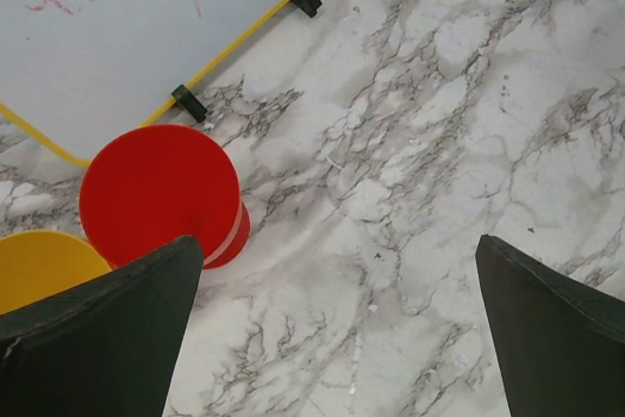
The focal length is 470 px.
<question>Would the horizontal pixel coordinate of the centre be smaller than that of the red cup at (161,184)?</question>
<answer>no</answer>
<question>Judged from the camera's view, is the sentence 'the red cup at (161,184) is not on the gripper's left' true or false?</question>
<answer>false</answer>
